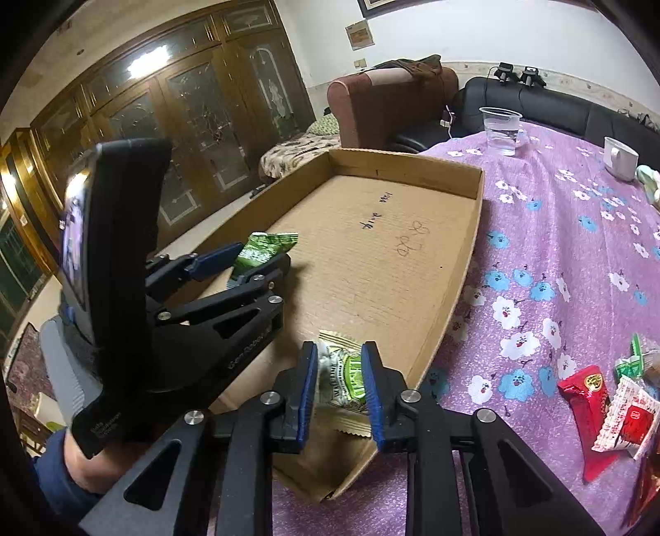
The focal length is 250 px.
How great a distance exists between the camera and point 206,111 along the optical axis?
2.067 metres

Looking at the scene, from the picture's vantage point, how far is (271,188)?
258 millimetres

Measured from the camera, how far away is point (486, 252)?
18.4cm

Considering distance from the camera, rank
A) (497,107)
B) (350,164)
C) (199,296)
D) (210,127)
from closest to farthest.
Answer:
(199,296) < (350,164) < (497,107) < (210,127)

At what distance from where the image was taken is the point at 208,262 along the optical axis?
16.9 centimetres

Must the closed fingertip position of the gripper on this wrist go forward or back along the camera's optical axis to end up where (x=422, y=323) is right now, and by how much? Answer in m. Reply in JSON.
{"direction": "forward", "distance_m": 0.025}

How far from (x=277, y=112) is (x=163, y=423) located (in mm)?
3364

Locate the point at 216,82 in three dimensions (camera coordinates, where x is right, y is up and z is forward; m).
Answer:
(-1.346, 2.257, 1.934)

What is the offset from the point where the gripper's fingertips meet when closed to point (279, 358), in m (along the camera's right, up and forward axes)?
(-0.038, -0.011, 0.026)

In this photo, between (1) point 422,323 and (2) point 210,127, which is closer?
(1) point 422,323

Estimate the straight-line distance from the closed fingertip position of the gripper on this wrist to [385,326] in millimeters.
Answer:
42

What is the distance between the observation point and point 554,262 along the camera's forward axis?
14.2 cm

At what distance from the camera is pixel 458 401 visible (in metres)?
0.116

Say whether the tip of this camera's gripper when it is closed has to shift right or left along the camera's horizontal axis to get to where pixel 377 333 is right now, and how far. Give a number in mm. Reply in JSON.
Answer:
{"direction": "right", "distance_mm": 24}

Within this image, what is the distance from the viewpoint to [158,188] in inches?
2.42

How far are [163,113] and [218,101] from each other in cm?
65.9

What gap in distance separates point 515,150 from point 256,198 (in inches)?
16.31

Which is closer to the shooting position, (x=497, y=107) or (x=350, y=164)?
(x=350, y=164)

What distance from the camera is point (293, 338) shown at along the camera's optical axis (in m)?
0.163

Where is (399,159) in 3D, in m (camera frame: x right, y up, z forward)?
(0.073, 0.144, 0.265)

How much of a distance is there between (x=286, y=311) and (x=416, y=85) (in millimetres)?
1523

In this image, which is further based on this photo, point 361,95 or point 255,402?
point 361,95

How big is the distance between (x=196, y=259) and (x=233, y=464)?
0.152 m

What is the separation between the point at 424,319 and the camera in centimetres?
15.6

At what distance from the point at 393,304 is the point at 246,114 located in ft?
10.412

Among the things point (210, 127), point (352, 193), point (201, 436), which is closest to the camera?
point (201, 436)

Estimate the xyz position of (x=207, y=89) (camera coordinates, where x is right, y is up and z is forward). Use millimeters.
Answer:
(-1439, 2159, 1924)
